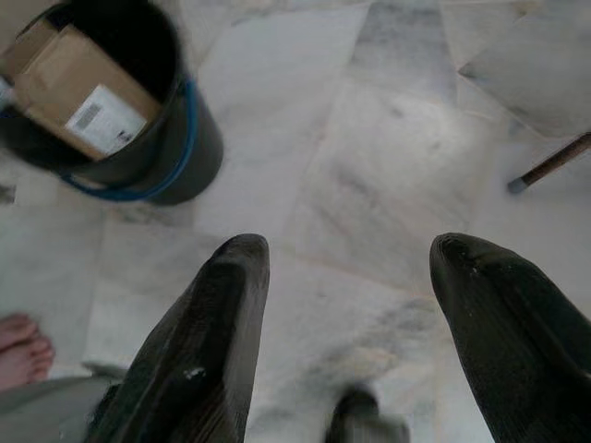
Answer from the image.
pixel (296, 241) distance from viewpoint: 0.686 metres.
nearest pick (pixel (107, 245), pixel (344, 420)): Pixel (344, 420).
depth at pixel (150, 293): 0.710 metres.
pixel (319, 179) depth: 0.701 metres.
